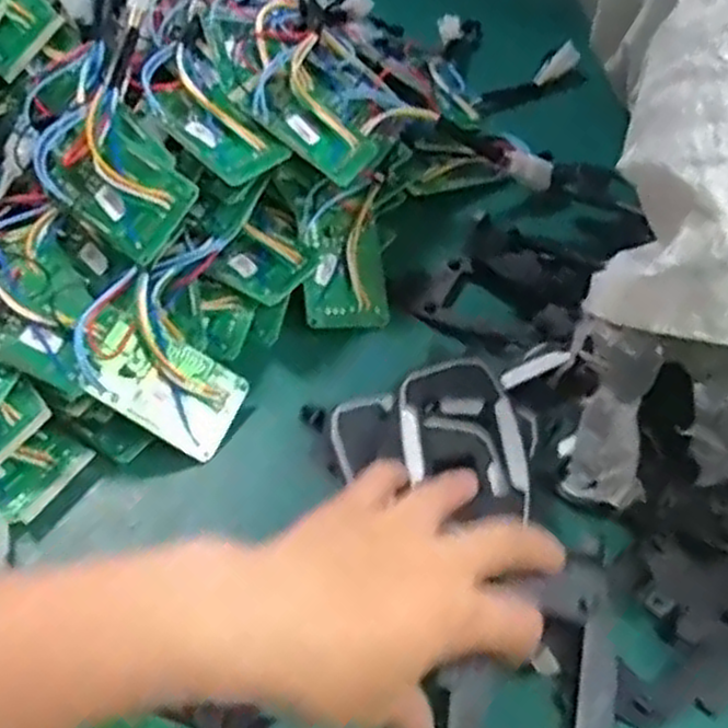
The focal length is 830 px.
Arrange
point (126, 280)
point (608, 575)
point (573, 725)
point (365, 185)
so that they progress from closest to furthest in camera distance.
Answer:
1. point (573, 725)
2. point (608, 575)
3. point (126, 280)
4. point (365, 185)

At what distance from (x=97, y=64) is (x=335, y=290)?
0.601 ft

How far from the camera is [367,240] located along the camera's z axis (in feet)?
1.643

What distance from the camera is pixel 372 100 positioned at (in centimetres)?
51.6

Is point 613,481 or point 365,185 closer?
point 613,481

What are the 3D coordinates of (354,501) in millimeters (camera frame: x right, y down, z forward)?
(-4, 53, 324)

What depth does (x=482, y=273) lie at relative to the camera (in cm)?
50.5

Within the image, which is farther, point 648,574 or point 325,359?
point 325,359

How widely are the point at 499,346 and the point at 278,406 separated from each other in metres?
0.124

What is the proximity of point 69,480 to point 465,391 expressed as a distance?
201mm

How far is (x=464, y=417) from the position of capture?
40.8cm

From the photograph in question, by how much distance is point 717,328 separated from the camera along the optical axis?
1.032 ft

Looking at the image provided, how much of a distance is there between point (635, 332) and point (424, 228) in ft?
0.749

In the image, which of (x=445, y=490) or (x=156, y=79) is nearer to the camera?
(x=445, y=490)

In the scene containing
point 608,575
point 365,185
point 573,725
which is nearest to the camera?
point 573,725

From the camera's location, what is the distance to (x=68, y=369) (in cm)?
41.1

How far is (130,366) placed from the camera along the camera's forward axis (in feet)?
1.377

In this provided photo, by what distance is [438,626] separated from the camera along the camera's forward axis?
0.279 m

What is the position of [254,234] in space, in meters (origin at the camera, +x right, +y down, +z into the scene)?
(-0.064, -0.076, 0.485)

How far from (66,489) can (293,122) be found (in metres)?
0.233

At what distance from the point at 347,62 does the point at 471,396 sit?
255 mm

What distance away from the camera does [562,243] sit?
19.97 inches

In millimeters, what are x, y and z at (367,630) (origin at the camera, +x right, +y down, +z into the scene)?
(1, 85, 270)
